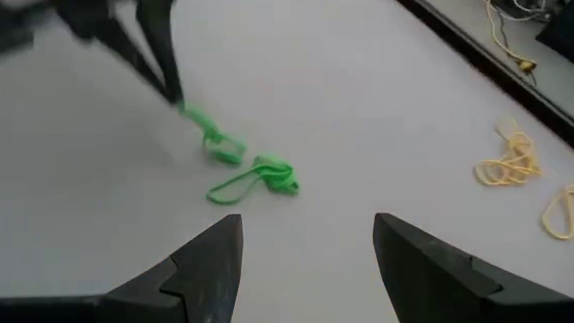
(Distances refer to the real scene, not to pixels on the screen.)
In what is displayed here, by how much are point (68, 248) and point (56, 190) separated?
54 millimetres

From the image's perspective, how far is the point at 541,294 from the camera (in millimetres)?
61

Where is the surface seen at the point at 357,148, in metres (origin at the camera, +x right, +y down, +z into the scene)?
(0.073, -0.013, 0.348)

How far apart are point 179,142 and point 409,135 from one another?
9.61 inches

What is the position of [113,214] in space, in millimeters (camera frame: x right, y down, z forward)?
(-139, 42, 262)

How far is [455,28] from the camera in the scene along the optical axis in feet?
1.604

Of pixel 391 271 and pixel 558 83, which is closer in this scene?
pixel 391 271

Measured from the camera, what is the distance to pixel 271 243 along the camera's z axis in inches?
10.71

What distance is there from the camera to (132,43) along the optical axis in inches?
8.56

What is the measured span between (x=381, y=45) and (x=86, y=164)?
385 mm

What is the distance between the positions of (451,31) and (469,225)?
0.303 metres

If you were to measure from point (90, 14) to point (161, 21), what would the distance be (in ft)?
0.138

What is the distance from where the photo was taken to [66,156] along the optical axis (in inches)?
11.14

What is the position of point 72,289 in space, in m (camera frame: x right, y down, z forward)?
(-0.151, 0.090, 0.225)

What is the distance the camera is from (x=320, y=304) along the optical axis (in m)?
0.252

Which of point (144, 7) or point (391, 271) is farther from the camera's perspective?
point (144, 7)

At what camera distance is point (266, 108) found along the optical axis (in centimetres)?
35.7

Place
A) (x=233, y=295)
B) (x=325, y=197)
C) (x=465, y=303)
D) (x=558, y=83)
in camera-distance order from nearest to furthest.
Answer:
(x=465, y=303), (x=233, y=295), (x=325, y=197), (x=558, y=83)

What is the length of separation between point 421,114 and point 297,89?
0.148 m

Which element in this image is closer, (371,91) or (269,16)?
(371,91)

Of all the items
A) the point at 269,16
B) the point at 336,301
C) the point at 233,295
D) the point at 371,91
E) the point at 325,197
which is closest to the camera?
the point at 233,295

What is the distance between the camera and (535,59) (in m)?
2.061

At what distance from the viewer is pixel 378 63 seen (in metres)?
0.437
